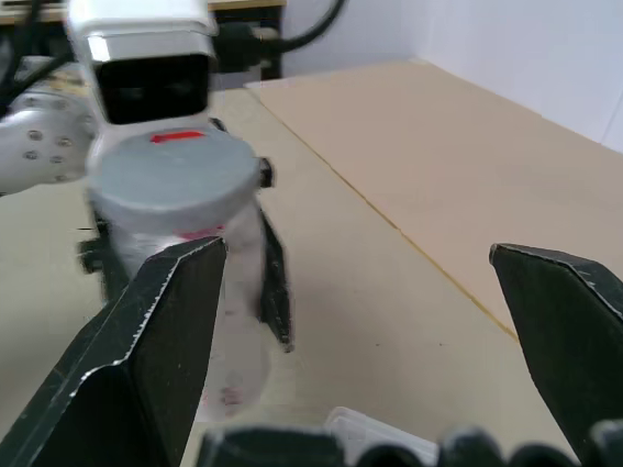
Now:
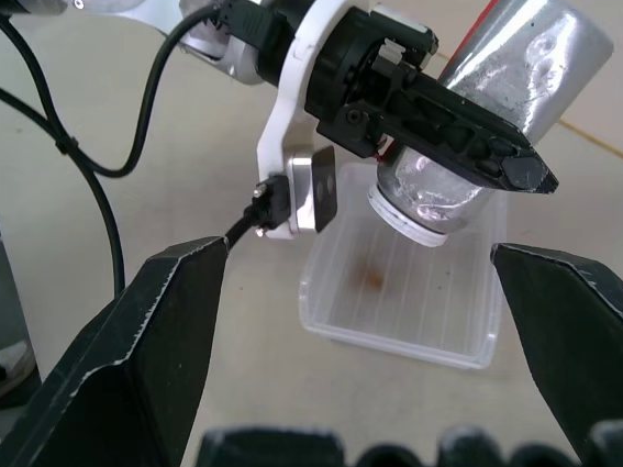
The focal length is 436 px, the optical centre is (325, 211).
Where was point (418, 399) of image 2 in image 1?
out of view
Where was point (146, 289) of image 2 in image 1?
on the gripper
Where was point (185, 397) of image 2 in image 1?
on the gripper
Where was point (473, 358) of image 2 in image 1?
out of view
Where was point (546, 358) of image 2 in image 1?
on the gripper
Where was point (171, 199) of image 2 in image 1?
hidden
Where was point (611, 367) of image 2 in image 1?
on the gripper
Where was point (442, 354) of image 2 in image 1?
out of view
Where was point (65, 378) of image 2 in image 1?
on the gripper
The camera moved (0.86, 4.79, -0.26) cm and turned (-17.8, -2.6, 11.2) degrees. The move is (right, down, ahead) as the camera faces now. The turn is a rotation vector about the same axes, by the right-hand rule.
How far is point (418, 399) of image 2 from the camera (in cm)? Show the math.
Match in image 1: out of view, so can't triangulate
Estimated depth ≈ 22.9 cm
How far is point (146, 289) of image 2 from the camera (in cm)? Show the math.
Match in image 1: it moves with the camera, so can't triangulate
Estimated depth ≈ 6.8 cm
